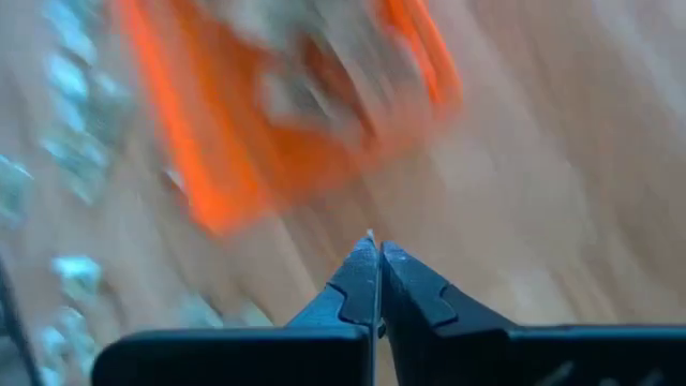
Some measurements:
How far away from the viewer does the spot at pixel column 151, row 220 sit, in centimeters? 24.0 centimeters from the camera.
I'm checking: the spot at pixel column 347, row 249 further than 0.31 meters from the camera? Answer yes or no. no
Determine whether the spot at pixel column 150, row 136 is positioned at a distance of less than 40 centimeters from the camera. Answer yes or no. yes
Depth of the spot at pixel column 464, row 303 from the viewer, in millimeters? Looks like 67 millimeters.
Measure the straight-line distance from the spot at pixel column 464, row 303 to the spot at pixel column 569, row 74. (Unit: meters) Estimated: 0.115 meters.
